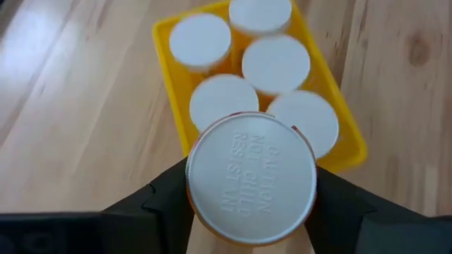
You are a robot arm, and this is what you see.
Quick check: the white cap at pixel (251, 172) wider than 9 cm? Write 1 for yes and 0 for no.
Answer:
0
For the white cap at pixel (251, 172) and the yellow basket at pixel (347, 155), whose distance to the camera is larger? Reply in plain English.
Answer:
That's the yellow basket.
